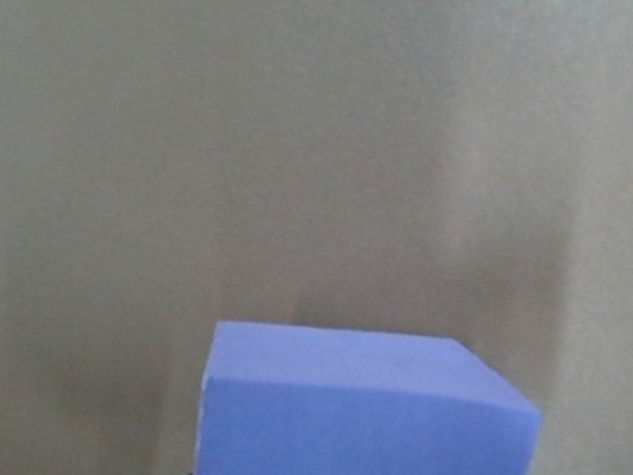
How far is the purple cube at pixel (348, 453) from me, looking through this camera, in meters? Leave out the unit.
0.119
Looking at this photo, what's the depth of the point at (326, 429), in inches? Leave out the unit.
4.7
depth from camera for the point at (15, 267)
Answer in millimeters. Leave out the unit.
196
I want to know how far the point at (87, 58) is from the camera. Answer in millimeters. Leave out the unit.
193
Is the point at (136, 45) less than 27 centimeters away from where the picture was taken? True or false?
true
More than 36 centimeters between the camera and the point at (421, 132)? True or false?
false
